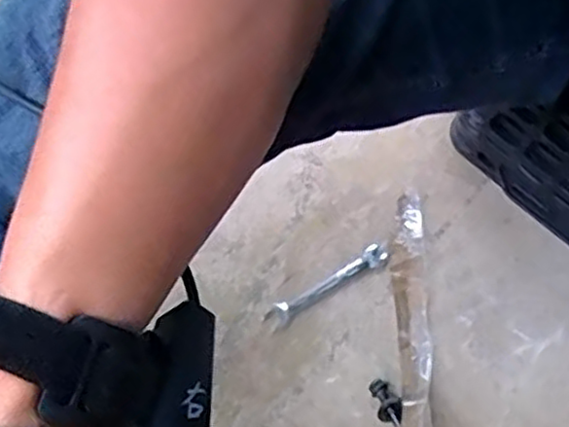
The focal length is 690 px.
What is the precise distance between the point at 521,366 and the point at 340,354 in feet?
0.55

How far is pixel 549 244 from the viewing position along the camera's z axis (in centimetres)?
68.2

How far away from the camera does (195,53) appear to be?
237mm

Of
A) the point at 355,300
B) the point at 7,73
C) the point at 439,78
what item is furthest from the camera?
the point at 355,300

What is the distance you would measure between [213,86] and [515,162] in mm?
483

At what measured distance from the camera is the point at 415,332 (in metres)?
0.64

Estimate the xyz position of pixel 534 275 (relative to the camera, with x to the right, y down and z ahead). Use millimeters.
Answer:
(246, 61, 667)

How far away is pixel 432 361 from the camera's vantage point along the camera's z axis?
2.022ft

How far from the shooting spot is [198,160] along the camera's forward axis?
0.24 m

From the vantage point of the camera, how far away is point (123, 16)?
0.777 ft

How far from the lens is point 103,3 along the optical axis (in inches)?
9.49

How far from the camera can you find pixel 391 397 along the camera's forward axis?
0.60 meters

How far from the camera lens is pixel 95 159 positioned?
0.23 metres

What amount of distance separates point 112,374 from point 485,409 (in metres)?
0.46

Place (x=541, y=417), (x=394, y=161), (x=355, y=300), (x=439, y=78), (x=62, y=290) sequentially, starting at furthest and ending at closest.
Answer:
(x=394, y=161) > (x=355, y=300) > (x=541, y=417) > (x=439, y=78) > (x=62, y=290)

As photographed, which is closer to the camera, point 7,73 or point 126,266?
point 126,266

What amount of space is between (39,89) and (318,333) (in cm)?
38.6

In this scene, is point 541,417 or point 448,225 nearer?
point 541,417

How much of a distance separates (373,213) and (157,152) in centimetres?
48.7

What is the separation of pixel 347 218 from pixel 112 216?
0.49 meters

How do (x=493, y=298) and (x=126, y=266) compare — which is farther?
(x=493, y=298)

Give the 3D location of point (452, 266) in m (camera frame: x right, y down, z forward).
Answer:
(0.165, 0.051, 0.670)

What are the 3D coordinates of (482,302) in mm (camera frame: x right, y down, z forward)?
(191, 86, 653)
